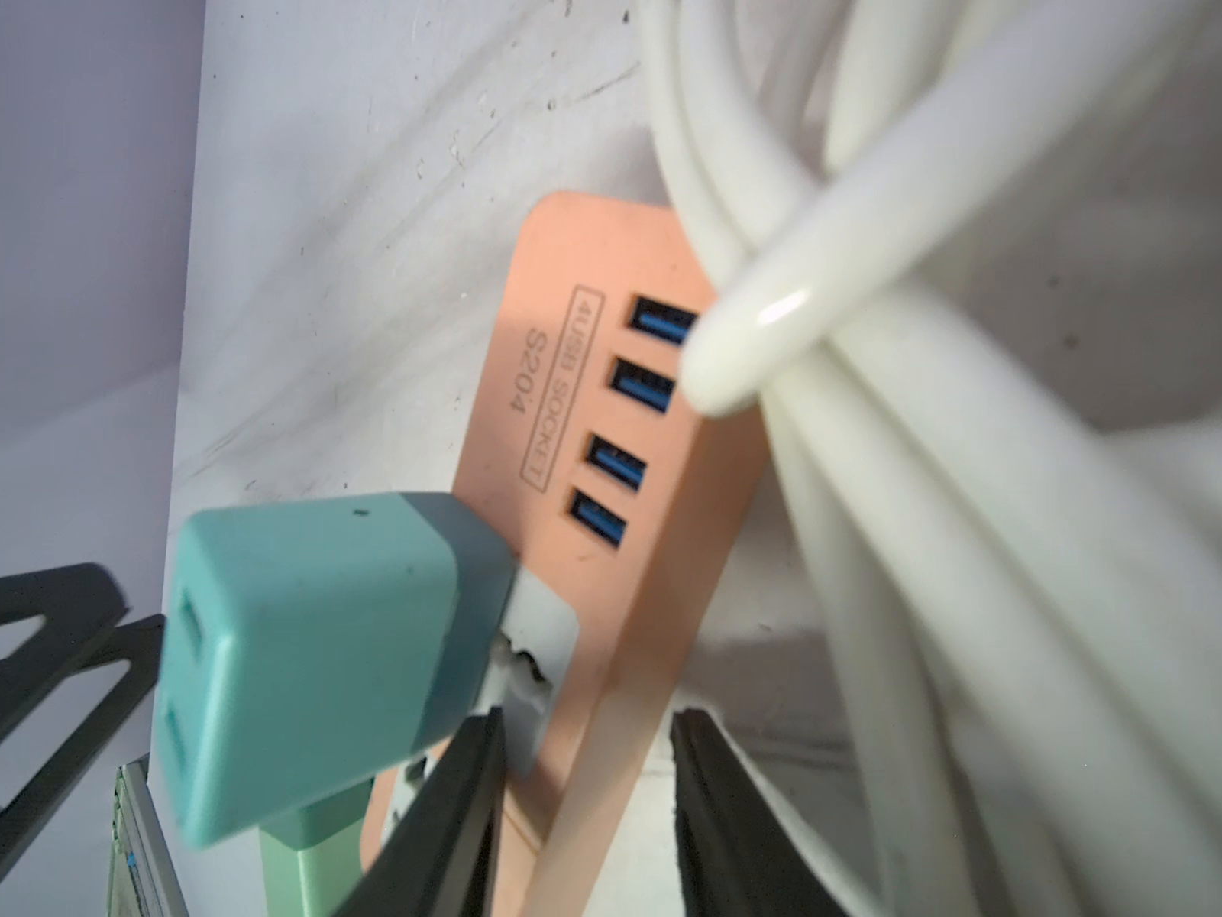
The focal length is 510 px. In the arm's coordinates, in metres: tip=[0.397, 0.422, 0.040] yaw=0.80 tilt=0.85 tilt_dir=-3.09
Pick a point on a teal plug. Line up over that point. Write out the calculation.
Teal plug: at (327, 659)
Spot straight below the gripper: (587, 741)
Error right in the picture ≈ -0.010 m
Error up in the picture ≈ 0.021 m
Picture right, in the arm's axes = (cos(yaw), sin(yaw)) = (cos(0.80), sin(0.80)) = (0.697, 0.717)
Picture up, in the arm's axes = (-sin(yaw), cos(yaw)) = (-0.717, 0.697)
Move = error right × picture right + error up × picture up = -0.010 × (0.697, 0.717) + 0.021 × (-0.717, 0.697) = (-0.022, 0.007) m
Target = tip + move = (0.397, 0.422) + (-0.022, 0.007) = (0.375, 0.429) m
Distance to move = √((-0.022)² + 0.007²) = 0.023 m
Lined up before the move (within 0.02 m)? 0.023 ≥ 0.02, so no
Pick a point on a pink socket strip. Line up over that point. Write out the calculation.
Pink socket strip: at (573, 444)
Spot straight below the gripper: (587, 741)
Error right in the picture ≈ 0.006 m, after correcting for the viewing angle (in raw pixels, the point is left of the landing spot)
Error up in the picture ≈ 0.050 m
Picture right, in the arm's axes = (cos(yaw), sin(yaw)) = (cos(0.80), sin(0.80)) = (0.697, 0.717)
Picture up, in the arm's axes = (-sin(yaw), cos(yaw)) = (-0.717, 0.697)
Move = error right × picture right + error up × picture up = 0.006 × (0.697, 0.717) + 0.050 × (-0.717, 0.697) = (-0.032, 0.039) m
Target = tip + move = (0.397, 0.422) + (-0.032, 0.039) = (0.365, 0.461) m
Distance to move = √((-0.032)² + 0.039²) = 0.050 m
Lined up before the move (within 0.02 m)? 0.050 ≥ 0.02, so no
